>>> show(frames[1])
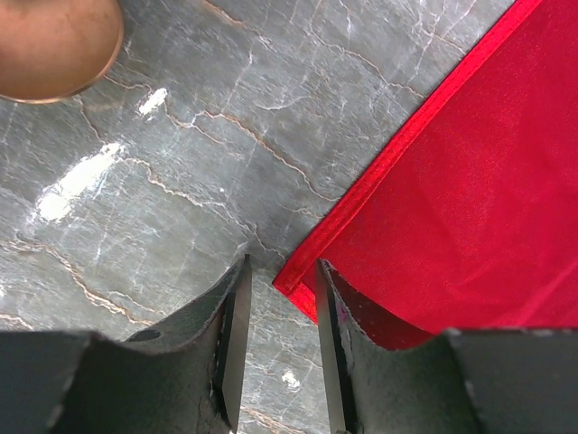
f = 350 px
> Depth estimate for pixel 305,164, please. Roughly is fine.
Roughly 6 inches.
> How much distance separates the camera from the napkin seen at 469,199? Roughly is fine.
Roughly 6 inches.
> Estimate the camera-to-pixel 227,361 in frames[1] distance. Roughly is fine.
Roughly 3 inches.
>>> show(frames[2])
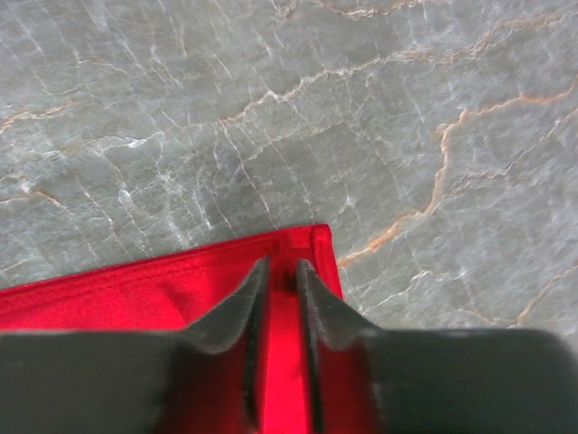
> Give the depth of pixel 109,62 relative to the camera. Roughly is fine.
Roughly 6 inches.
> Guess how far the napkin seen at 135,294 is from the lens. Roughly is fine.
Roughly 6 inches.
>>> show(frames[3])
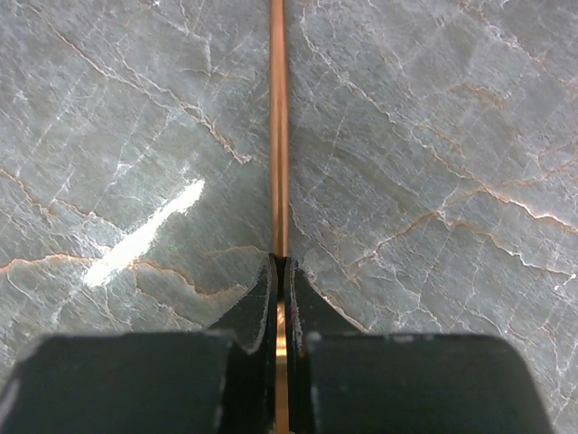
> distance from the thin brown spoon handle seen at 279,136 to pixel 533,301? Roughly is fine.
Roughly 5 inches.
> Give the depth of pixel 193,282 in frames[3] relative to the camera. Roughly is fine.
Roughly 6 inches.
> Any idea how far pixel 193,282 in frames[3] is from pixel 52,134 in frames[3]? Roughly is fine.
Roughly 3 inches.
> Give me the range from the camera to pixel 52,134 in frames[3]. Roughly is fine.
Roughly 6 inches.
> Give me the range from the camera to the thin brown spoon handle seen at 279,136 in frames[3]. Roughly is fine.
Roughly 6 inches.
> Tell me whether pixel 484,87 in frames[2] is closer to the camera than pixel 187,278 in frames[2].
No.
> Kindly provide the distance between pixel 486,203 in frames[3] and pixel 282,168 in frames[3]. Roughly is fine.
Roughly 4 inches.
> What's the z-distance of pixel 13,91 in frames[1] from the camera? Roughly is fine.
Roughly 4 inches.
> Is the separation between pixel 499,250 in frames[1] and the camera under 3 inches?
No.
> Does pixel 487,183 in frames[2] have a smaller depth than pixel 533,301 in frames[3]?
No.
